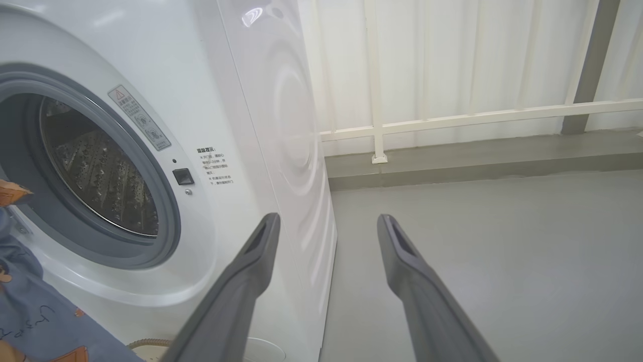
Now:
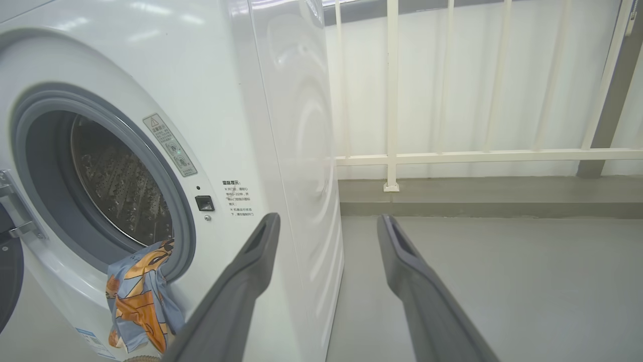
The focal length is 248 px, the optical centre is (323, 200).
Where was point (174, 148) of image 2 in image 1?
[143, 120]
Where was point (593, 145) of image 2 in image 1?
[576, 99]
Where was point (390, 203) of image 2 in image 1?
[379, 175]
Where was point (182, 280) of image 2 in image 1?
[171, 260]
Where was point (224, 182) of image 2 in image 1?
[198, 150]
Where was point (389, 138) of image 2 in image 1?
[374, 108]
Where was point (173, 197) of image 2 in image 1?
[150, 174]
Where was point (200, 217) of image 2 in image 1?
[181, 192]
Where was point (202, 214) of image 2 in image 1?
[182, 188]
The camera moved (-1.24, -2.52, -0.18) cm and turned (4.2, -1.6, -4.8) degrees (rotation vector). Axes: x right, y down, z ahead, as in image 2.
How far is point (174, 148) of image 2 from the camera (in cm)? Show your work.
In image 1: (143, 120)
Lens distortion: small
Without the rotation = (143, 120) rotated by (-4.2, 1.6, 4.8) degrees = (163, 127)
Disparity in y = 127 - 148 = -21 px
Pixels from centre = 127 - 200 = -73 px
Depth = (focal length * move down - pixels from centre * move ahead) / disparity = (248 * (-2.52) - (-73) * (-0.18)) / (-21) = (-624.96 - 13.14) / (-21) = -638.1 / (-21) = 30.4 cm
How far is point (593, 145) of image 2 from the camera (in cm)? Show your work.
In image 1: (576, 99)
Lens distortion: too large to triangulate
Estimated depth ~ 97.4 cm
